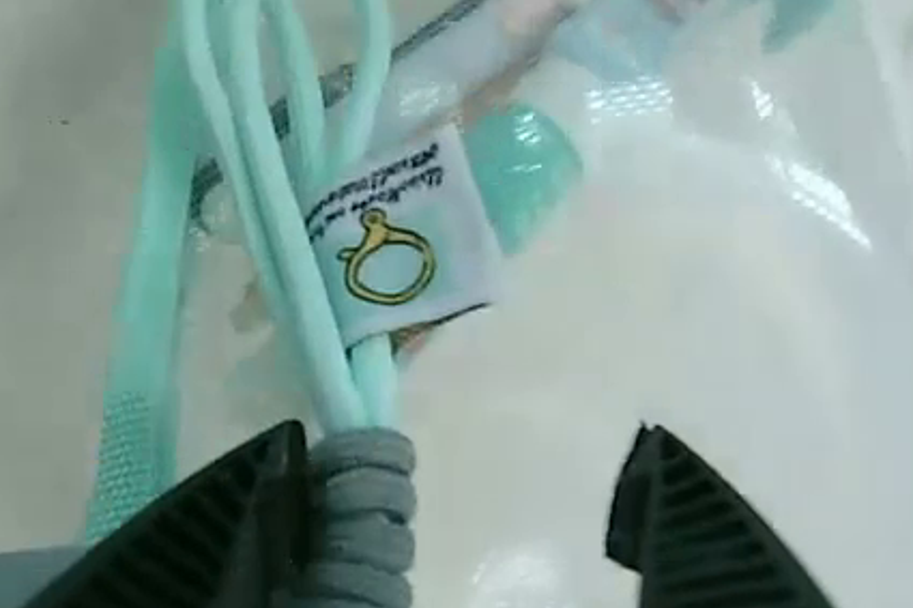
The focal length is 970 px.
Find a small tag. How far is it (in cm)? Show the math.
Position in the image: (400, 245)
Endpoints: (320, 264), (481, 210)
Apparent size = √((481 - 320)² + (264 - 210)²) = 170 px
Actual size ≈ 2.4 cm
Distance = focal length × actual size / apparent size = 970 × 2.4 / 170 = 13.7 cm
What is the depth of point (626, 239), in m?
0.236
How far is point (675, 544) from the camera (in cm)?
10.3
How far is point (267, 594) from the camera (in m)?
0.117
